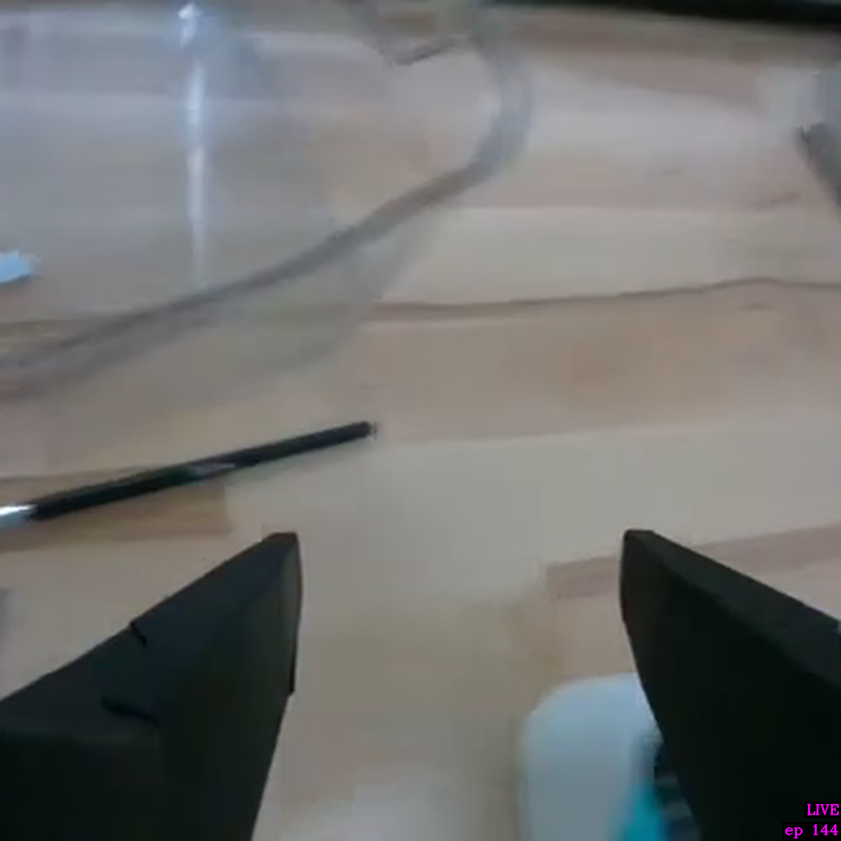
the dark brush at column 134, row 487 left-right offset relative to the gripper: 9 centimetres left
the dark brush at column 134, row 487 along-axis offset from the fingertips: 10 centimetres
